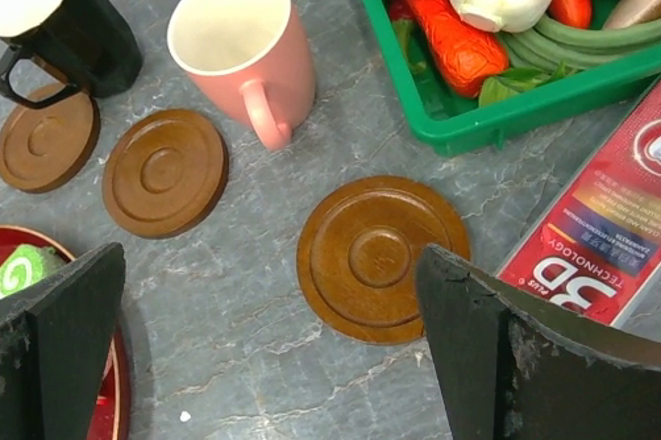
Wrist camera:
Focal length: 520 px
Seen from the reverse side of a transparent slide of this photo, which side of the pink mug at column 237, row 36 is the black mug at column 46, row 9 on: left or right?
Answer:
right
If the black mug at column 46, row 9 is to end up where the pink mug at column 237, row 36 is now, must it go left or right in the camera view?
Answer:
right
